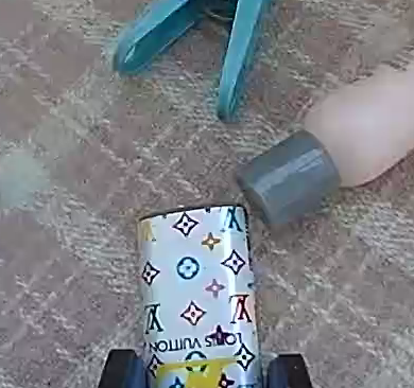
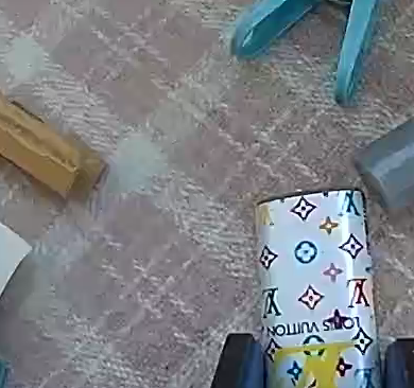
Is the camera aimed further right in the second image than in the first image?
no

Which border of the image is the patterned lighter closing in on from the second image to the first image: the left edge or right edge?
left edge

